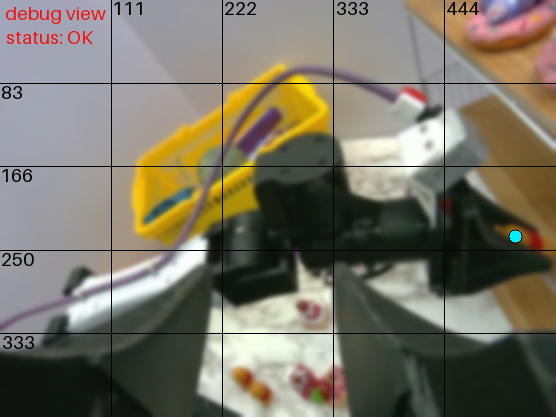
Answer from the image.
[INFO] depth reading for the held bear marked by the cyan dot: 12.1in.
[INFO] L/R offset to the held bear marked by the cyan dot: 8.0in right.
